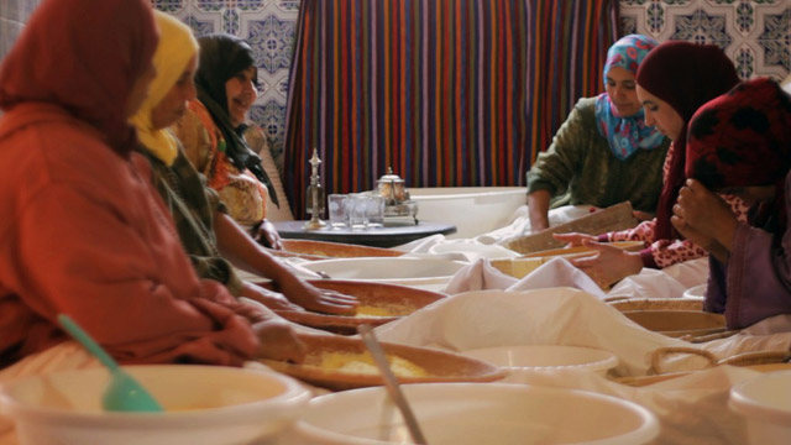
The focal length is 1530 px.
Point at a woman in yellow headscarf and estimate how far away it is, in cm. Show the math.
Position in the image: (204, 200)
Edge pixels: (157, 12), (271, 307)
Span in pixels = √((271 - 157)² + (307 - 12)²) = 316 px
Real span ≈ 69.9 cm
Depth = focal length × real span / span in pixels = 1530 × 69.9 / 316 = 338.4 cm
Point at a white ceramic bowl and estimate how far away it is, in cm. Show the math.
Position in the image: (391, 271)
Edge pixels: (300, 265), (464, 266)
Span in pixels = √((464 - 300)² + (266 - 265)²) = 164 px
Real span ≈ 49.4 cm
Depth = focal length × real span / span in pixels = 1530 × 49.4 / 164 = 460.9 cm
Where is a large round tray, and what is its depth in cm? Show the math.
Position in the image: (356, 380)
Edge pixels: (262, 360), (504, 375)
Span in pixels = √((504 - 262)² + (375 - 360)²) = 242 px
Real span ≈ 45.6 cm
Depth = focal length × real span / span in pixels = 1530 × 45.6 / 242 = 288.3 cm
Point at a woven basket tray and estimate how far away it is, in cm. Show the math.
Position in the image: (656, 304)
Edge pixels: (609, 304), (702, 304)
Span in pixels = 702 - 609 = 93 px
Real span ≈ 25.3 cm
Depth = focal length × real span / span in pixels = 1530 × 25.3 / 93 = 416.2 cm
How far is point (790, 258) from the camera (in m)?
3.833
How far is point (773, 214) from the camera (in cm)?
409.0
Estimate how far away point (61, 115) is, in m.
2.584
